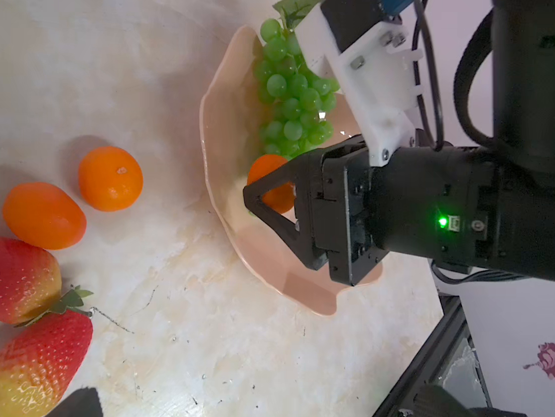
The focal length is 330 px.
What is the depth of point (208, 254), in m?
0.29
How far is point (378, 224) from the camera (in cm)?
18.4
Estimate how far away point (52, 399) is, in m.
0.18
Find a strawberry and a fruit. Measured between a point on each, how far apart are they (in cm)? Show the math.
Strawberry: pixel (2, 274), depth: about 17.4 cm
Fruit: pixel (46, 220), depth: about 18.6 cm
Difference in the image plane: about 3.0 cm
Depth difference = 18.6 - 17.4 = 1.2 cm
Straight-line distance = sqrt(difference in the image plane^2 + depth difference^2) = sqrt(3.0^2 + 1.2^2) = 3.2 cm
